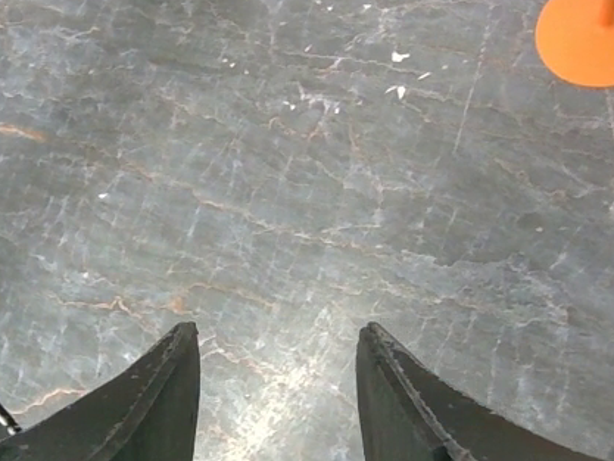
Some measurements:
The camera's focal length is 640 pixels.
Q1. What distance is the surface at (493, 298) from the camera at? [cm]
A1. Roughly 35.5 centimetres.

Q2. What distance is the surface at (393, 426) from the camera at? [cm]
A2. Roughly 9.3 centimetres.

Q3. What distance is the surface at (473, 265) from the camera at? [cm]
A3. Roughly 36.3 centimetres.

